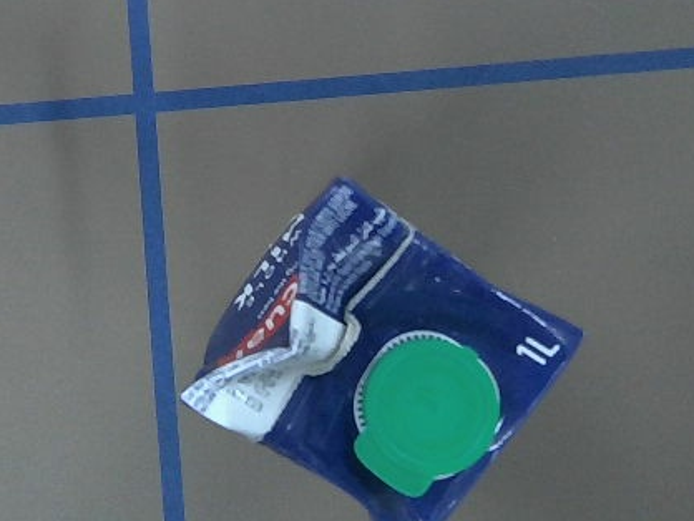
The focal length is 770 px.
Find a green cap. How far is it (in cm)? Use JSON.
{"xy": [432, 399], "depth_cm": 17.5}
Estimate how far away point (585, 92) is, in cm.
37.4
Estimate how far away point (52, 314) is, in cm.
37.6
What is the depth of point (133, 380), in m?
0.374
